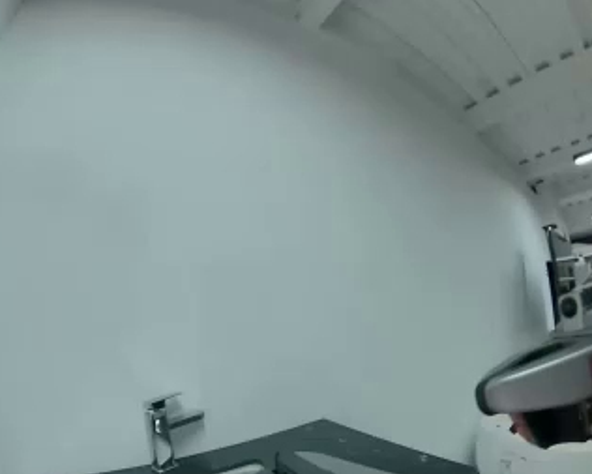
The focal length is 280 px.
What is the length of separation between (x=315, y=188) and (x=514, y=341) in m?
2.010

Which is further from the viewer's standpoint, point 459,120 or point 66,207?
point 459,120

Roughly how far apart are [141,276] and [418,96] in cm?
185.5

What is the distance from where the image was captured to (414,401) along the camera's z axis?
1006 mm

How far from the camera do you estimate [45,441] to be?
1.165 ft

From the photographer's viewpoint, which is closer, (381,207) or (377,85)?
(381,207)

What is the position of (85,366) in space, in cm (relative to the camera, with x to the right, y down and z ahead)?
(-45.8, 25.3, 46.8)

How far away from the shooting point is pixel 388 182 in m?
1.246

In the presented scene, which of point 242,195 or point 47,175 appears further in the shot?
point 242,195

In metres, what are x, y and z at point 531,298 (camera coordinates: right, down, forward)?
(2.218, 0.435, 2.241)

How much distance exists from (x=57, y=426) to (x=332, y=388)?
2.515ft

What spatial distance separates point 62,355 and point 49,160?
1.523 feet

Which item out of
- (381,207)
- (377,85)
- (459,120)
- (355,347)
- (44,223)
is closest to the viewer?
(44,223)

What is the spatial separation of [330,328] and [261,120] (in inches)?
28.05

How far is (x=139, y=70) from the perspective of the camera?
765mm

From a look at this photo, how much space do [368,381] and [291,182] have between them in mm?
726

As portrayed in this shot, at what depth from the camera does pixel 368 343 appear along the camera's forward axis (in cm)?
93.3

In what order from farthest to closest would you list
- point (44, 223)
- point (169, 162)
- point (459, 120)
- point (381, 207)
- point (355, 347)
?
point (459, 120) → point (381, 207) → point (355, 347) → point (169, 162) → point (44, 223)

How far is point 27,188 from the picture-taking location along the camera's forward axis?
511 millimetres

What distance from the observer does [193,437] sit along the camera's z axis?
538mm

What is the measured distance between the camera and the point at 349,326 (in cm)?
90.6

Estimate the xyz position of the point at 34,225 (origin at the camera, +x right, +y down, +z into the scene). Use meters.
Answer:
(-0.572, -0.064, 0.499)

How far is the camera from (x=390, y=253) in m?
1.122
